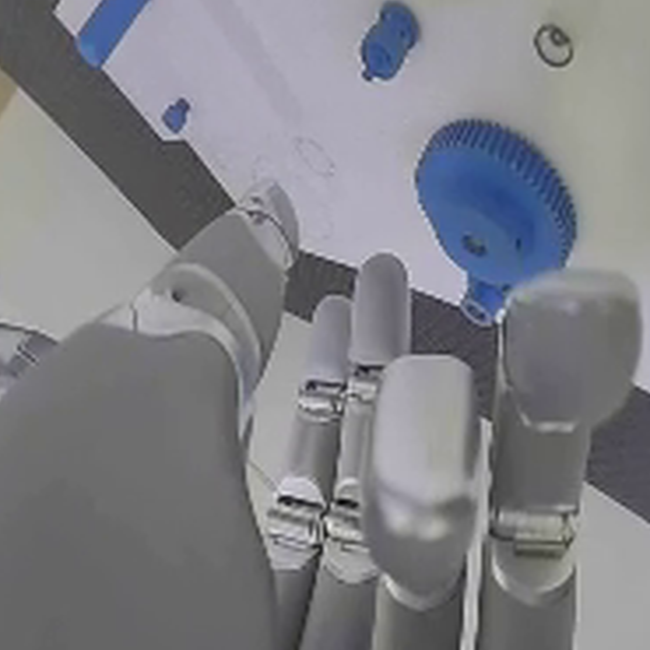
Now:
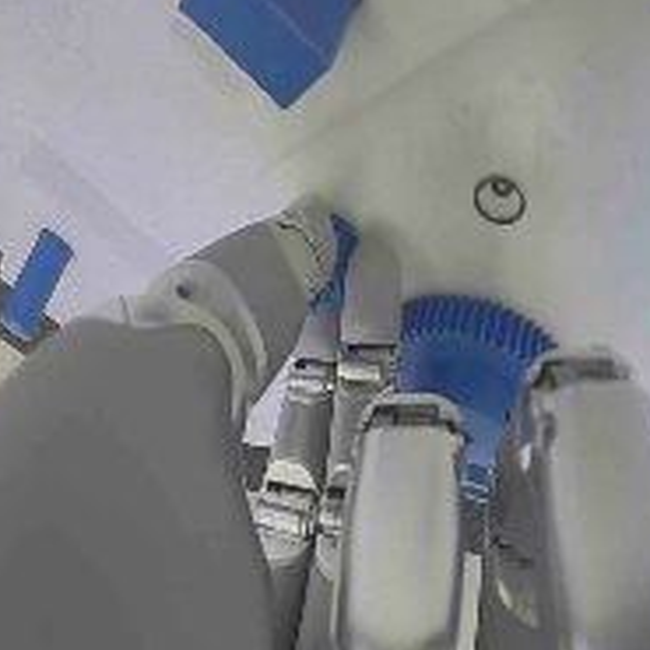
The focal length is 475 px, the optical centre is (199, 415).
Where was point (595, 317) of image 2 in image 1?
[606, 184]
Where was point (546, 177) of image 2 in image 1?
[590, 48]
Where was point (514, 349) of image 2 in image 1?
[536, 185]
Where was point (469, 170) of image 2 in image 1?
[535, 15]
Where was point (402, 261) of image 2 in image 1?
[462, 75]
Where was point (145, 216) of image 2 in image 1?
out of view
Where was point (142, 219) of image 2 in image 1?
out of view
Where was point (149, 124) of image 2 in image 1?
out of view
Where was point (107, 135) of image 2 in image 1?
out of view
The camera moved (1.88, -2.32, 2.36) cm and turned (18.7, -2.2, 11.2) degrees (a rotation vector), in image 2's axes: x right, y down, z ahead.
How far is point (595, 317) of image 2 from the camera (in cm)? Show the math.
Match in image 1: (606, 184)
Lens distortion: too large to triangulate
Estimated depth: about 8.9 cm
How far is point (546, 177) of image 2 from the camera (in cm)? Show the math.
Match in image 1: (590, 48)
Lens distortion: too large to triangulate
Estimated depth: about 7.1 cm
